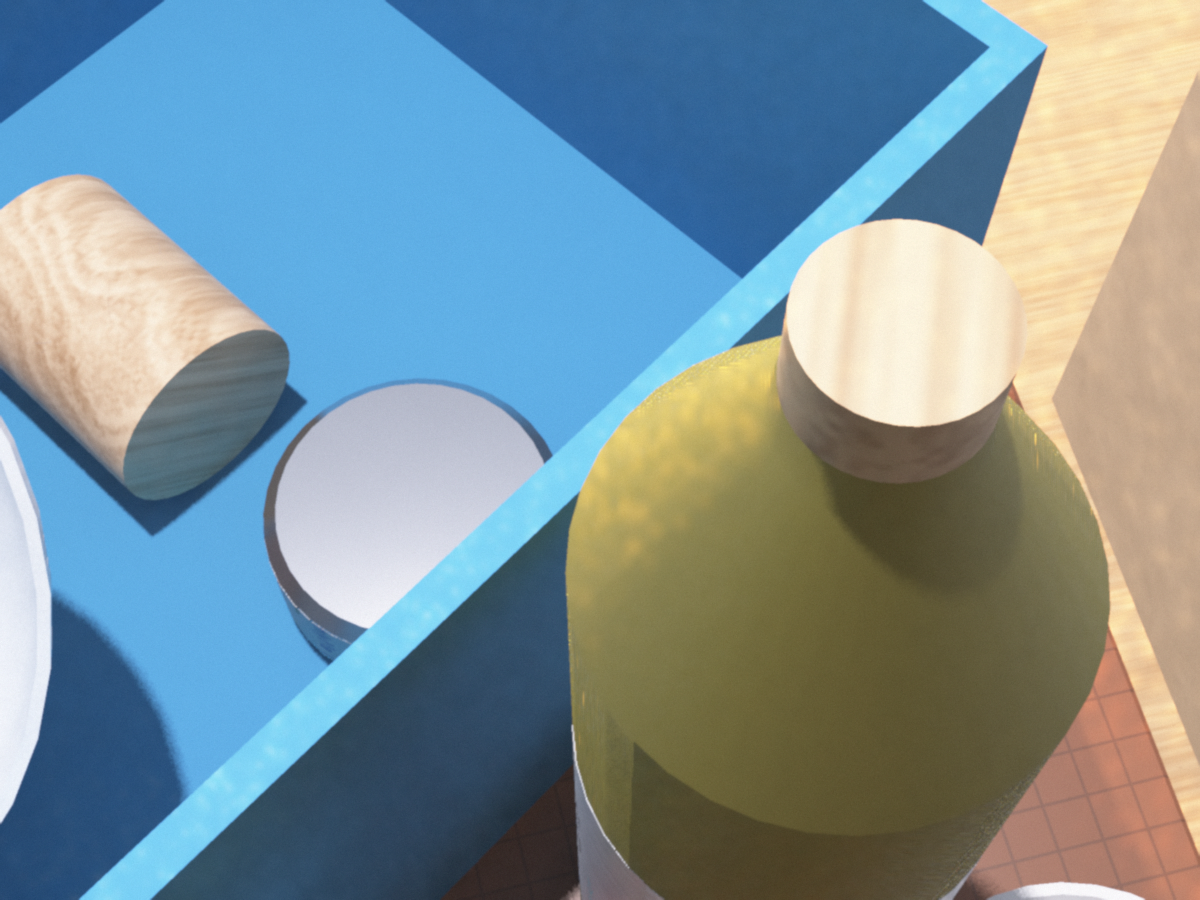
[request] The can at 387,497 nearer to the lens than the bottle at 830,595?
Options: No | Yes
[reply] No
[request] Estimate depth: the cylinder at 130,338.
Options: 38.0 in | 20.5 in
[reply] 20.5 in
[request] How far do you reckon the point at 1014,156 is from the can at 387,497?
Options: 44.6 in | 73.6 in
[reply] 44.6 in
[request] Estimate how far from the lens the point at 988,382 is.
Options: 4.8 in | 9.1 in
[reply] 9.1 in
